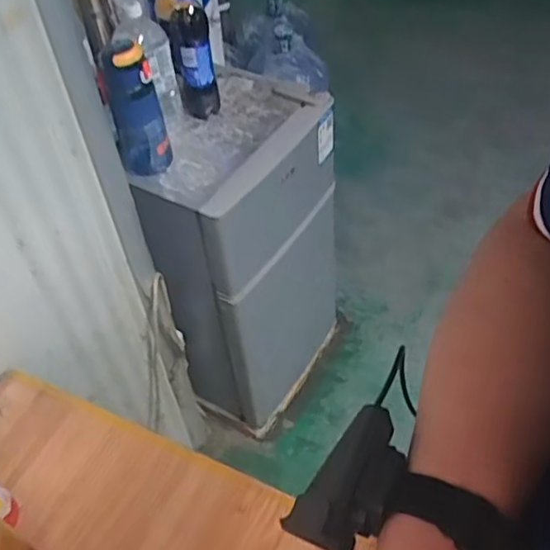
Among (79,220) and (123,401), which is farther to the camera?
(123,401)

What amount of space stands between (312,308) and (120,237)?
764mm

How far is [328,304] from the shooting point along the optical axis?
1.68 meters

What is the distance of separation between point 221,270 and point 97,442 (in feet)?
1.50

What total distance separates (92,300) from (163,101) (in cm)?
38.5

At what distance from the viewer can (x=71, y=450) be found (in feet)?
2.38

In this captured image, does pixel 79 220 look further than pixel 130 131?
No

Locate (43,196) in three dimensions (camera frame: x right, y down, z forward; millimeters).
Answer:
(-280, -94, 795)

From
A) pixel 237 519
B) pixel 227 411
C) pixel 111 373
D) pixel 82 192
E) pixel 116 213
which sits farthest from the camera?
pixel 227 411

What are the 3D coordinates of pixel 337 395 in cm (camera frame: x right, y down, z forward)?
(15.3, 29.6, 157.5)

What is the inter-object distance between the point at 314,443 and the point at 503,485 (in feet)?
4.03

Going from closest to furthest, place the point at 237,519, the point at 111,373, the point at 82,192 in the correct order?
the point at 237,519, the point at 82,192, the point at 111,373

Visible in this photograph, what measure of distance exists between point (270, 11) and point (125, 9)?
1.10 metres

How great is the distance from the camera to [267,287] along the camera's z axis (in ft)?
5.20

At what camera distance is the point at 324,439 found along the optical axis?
1504 millimetres

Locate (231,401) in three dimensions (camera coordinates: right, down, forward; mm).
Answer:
(-99, 290, 1479)

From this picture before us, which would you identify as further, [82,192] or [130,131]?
[130,131]

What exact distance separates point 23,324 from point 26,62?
33.0 centimetres

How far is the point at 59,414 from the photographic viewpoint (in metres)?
0.81

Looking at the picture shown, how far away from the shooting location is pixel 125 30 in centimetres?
112.0

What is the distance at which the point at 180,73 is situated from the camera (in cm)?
113.8

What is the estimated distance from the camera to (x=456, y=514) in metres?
0.31

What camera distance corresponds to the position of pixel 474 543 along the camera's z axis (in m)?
0.30
